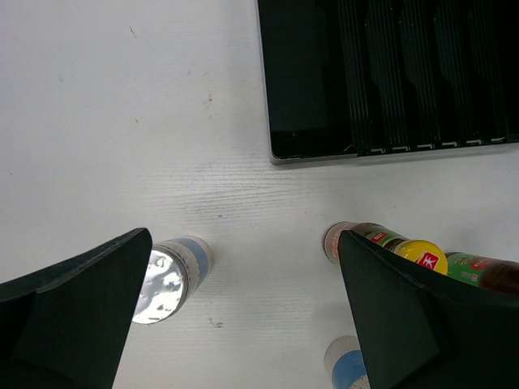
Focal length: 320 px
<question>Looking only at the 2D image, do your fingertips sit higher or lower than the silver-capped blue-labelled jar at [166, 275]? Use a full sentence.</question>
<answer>The fingertips are higher in the 2D image.</answer>
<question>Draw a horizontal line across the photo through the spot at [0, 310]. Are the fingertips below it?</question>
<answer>No.</answer>
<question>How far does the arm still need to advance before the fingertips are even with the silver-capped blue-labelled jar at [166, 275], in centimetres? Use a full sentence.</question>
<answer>Along the gripper's pointing direction, the silver-capped blue-labelled jar at [166, 275] lies ahead of the fingertips by 2.4 cm.</answer>
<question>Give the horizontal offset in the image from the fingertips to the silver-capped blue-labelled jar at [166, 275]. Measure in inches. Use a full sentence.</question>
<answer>Relative to the jaws, the side-to-side position of the silver-capped blue-labelled jar at [166, 275] is 2.4 in to the left.</answer>
